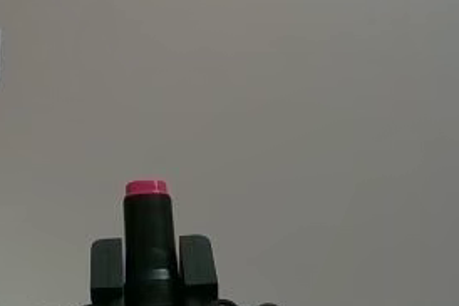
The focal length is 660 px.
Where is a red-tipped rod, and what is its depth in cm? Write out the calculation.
Location: (151, 270)
Opposite edges: (126, 287), (179, 283)
Apparent span = sqrt((179 - 126)^2 + (287 - 283)^2) = 53 px
True span: about 1.2 cm
Depth = focal length * true span / apparent span = 660 * 1.2 / 53 = 14.9 cm
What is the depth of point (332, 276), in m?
0.429
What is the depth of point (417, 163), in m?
0.400
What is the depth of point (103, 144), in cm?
58.1
